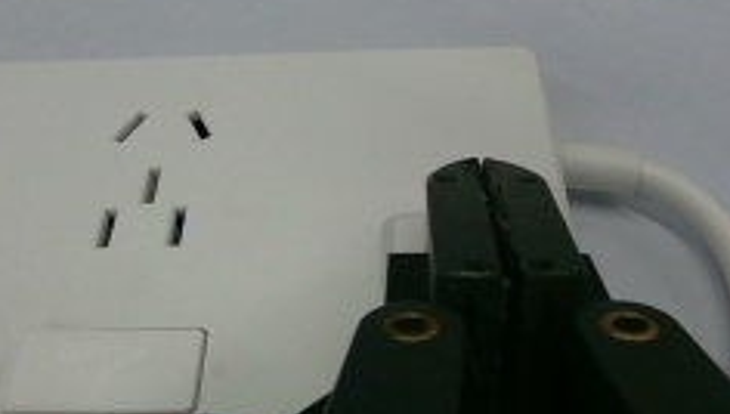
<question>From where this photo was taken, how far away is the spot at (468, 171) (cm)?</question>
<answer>10.8</answer>
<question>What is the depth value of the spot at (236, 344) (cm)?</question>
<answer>10.9</answer>
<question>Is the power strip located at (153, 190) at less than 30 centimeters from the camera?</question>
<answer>Yes.</answer>
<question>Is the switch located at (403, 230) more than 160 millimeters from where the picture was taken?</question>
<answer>No.</answer>
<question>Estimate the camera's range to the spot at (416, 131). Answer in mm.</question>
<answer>129</answer>
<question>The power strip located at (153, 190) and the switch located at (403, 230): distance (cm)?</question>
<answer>4.9</answer>
